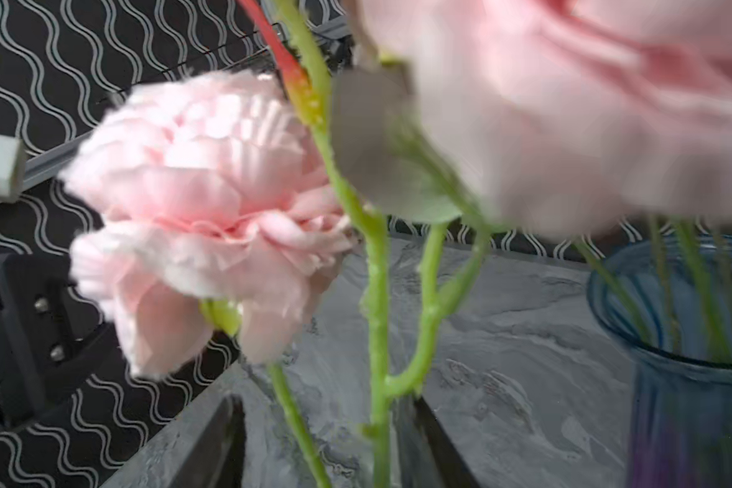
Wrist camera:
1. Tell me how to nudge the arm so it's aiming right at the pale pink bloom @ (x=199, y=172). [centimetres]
3 left and 4 up
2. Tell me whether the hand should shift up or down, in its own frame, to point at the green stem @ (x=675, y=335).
down
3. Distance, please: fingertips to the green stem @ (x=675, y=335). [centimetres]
23
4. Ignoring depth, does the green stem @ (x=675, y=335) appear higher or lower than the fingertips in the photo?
higher
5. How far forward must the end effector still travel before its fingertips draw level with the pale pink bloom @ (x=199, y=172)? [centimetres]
4
